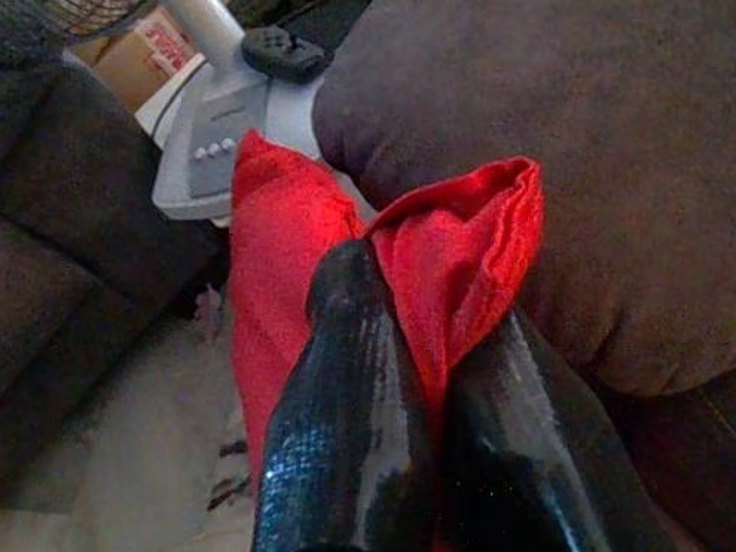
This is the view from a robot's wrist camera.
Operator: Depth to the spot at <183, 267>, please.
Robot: The camera is 964 millimeters from the spot at <183, 267>.
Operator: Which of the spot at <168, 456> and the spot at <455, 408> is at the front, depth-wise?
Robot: The spot at <455, 408> is nearer the lens.
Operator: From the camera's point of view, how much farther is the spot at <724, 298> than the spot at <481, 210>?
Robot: Looks like 167 millimeters.
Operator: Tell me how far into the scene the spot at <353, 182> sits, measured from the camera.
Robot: Roughly 332 millimeters.
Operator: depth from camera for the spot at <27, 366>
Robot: It's about 881 millimeters away.
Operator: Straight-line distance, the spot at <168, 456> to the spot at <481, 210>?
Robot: The distance is about 1008 millimeters.
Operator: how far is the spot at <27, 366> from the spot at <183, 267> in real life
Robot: About 274 millimeters, straight-line.
